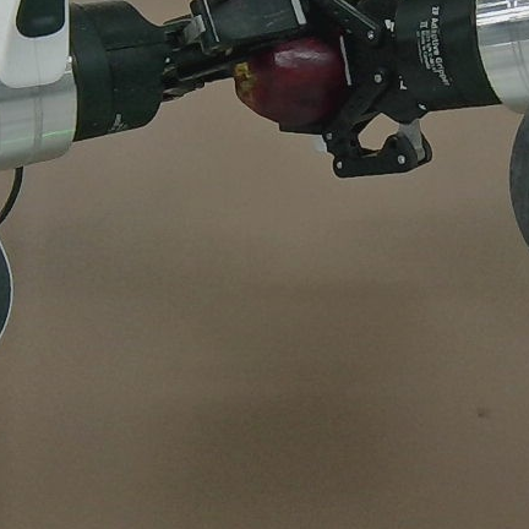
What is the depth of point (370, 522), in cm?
83.0
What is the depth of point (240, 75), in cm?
52.6
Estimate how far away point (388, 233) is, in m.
0.87
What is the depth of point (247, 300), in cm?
86.1
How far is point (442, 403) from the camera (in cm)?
85.1
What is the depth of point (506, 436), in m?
0.85
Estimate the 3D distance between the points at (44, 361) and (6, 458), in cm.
9.9
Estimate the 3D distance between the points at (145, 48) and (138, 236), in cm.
44.4
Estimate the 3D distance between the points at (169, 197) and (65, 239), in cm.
11.4
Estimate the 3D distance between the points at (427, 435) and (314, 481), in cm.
12.4
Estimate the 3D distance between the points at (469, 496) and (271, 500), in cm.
19.9
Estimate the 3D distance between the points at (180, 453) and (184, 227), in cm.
22.8
